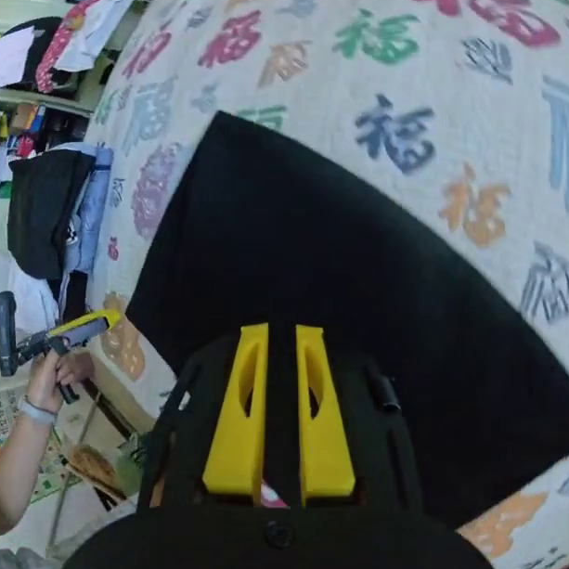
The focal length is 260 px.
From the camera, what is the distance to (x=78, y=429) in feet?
3.58

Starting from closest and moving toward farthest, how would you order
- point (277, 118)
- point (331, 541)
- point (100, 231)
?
point (331, 541) → point (277, 118) → point (100, 231)

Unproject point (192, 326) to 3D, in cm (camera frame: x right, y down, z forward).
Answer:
(-11.2, 4.8, 30.1)

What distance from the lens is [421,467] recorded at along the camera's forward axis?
18.2 cm

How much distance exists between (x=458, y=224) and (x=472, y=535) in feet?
1.05

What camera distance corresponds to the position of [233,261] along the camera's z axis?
265 millimetres

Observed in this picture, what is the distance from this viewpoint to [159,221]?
33.0 cm

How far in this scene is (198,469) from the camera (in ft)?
0.17

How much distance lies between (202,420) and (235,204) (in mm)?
229

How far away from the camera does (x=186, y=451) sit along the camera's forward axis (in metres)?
0.06

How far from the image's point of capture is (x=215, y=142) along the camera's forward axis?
271 mm

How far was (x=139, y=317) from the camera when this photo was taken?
1.182 feet

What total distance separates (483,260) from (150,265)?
374mm

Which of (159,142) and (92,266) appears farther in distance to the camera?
(92,266)

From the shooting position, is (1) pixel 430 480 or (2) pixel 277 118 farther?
(2) pixel 277 118

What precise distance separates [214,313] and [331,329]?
0.13 meters

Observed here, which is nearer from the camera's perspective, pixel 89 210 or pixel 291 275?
pixel 291 275

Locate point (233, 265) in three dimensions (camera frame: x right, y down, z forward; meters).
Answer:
(-0.052, -0.021, 0.265)

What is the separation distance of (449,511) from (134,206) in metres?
0.57

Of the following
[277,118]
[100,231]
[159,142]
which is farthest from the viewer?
[100,231]

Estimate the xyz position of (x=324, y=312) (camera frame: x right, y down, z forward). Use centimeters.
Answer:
(3.5, 2.4, 22.4)

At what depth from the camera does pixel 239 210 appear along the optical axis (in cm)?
25.8

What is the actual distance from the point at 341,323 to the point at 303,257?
0.07 m
